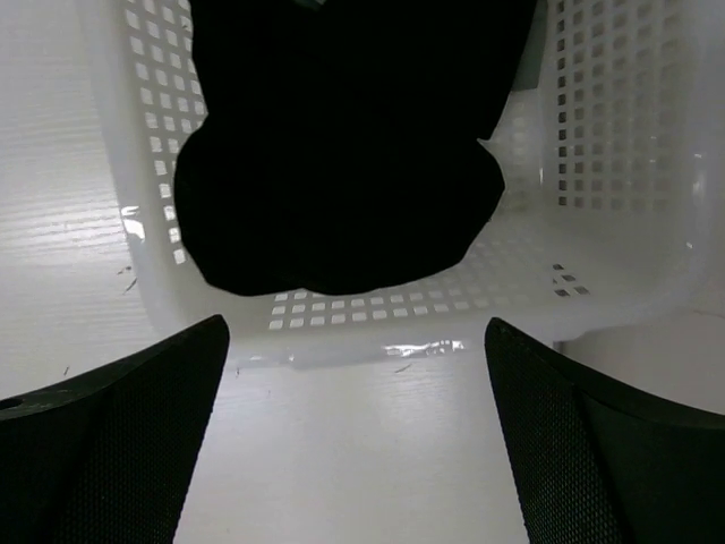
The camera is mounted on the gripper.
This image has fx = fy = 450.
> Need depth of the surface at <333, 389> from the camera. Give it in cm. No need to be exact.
33 centimetres.
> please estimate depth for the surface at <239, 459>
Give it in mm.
333 millimetres.
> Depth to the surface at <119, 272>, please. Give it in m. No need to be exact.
0.30 metres.
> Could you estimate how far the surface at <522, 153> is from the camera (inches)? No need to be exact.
12 inches.
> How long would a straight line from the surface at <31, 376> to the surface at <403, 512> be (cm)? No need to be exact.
29 centimetres.
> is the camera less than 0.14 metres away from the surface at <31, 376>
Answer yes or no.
No.
